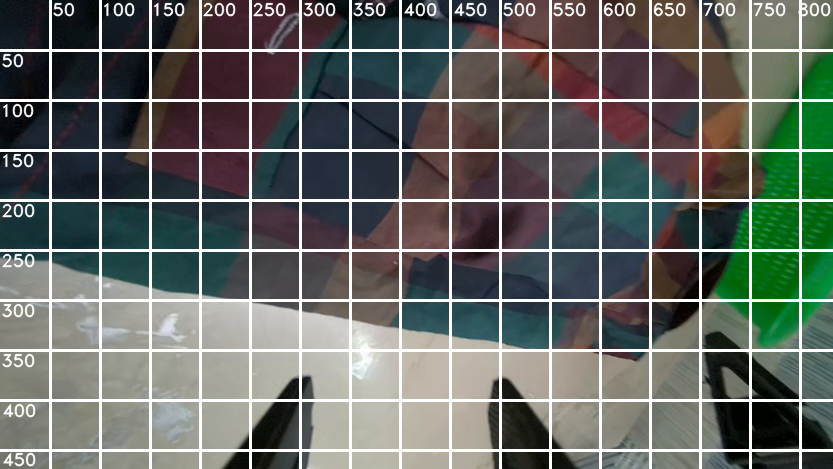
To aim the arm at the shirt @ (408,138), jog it 0.2 in to the right and 1.4 in up.
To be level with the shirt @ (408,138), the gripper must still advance 4.0 in.
